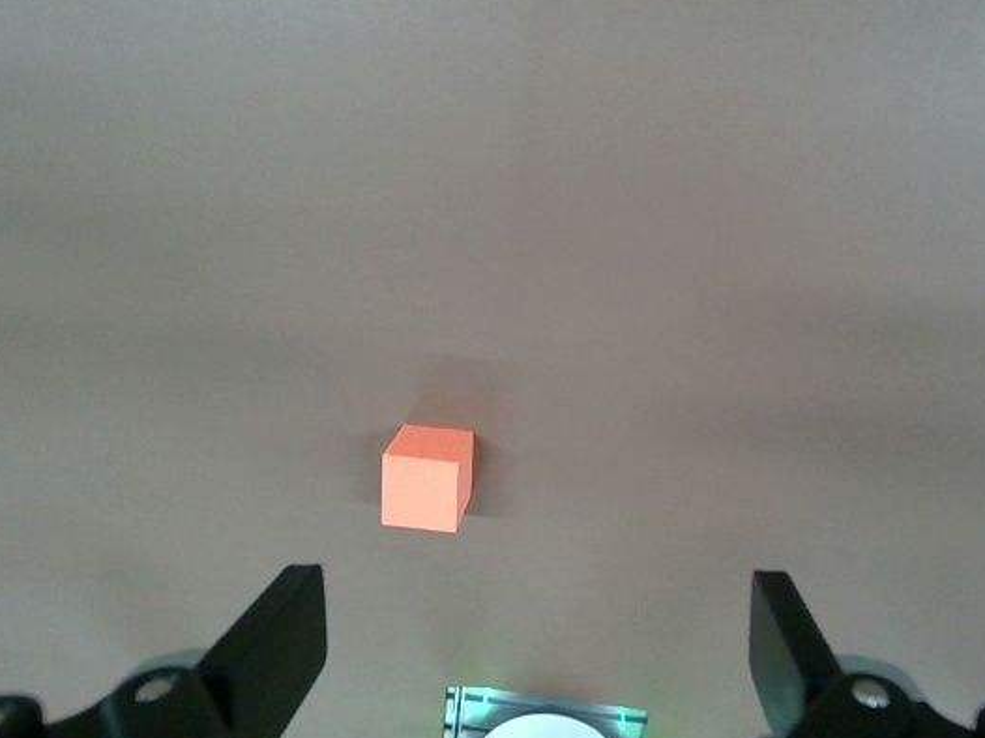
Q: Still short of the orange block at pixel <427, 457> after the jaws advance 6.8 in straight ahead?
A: yes
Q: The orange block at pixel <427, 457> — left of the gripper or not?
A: yes
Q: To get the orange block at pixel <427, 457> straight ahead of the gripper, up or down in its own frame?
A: down
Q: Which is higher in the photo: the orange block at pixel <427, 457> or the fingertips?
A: the orange block at pixel <427, 457>
